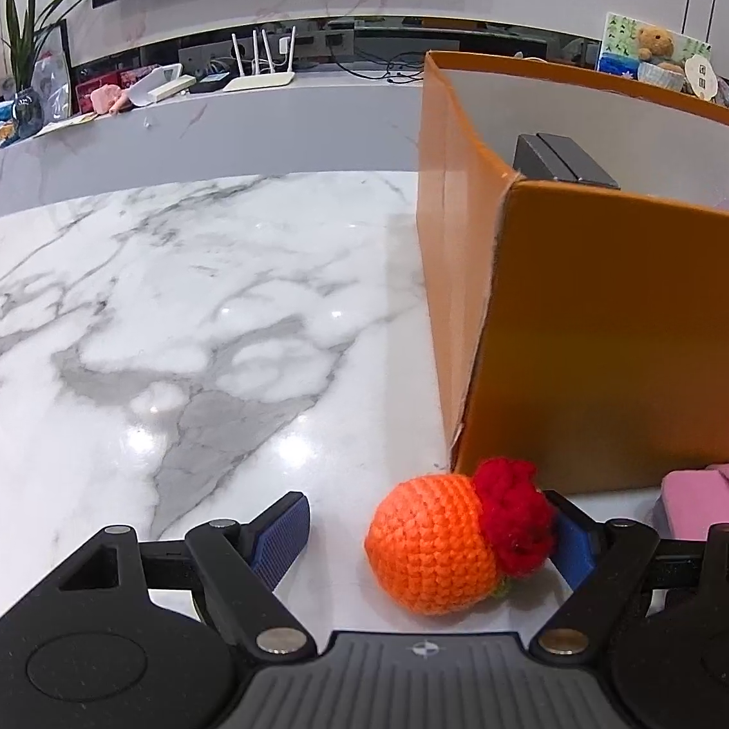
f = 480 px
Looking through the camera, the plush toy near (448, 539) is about 4.4 inches away.
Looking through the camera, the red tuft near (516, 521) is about 4.3 inches away.
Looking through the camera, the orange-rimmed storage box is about 4.5 inches away.
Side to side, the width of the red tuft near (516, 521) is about 0.7 inches.
